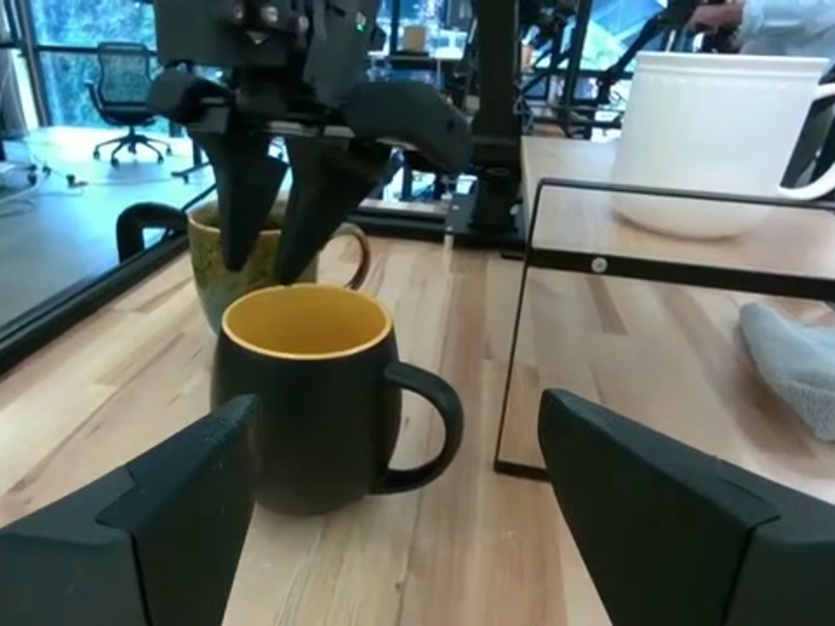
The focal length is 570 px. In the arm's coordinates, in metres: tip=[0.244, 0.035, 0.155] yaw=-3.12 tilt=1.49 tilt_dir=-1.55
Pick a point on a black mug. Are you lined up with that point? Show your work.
Black mug: at (303, 400)
Going straight down, the gripper lands: below the image
Gap right in the image ≈ -0.026 m
Gap up in the image ≈ 0.134 m
Image right, in the arm's axes = (cos(yaw), sin(yaw)) = (cos(-3.12), sin(-3.12)) = (-1.000, -0.022)
Image up, in the arm's axes = (-sin(yaw), cos(yaw)) = (0.022, -1.000)
Move = gap right × image right + gap up × image up = -0.026 × (-1.000, -0.022) + 0.134 × (0.022, -1.000) = (0.029, -0.133) m
New position = tip + move = (0.244, 0.035) + (0.029, -0.133) = (0.273, -0.098) m
Distance to move = √(0.029² + (-0.133)²) = 0.136 m
Lined up (within 0.02 m)? 0.136 ≥ 0.02, so no
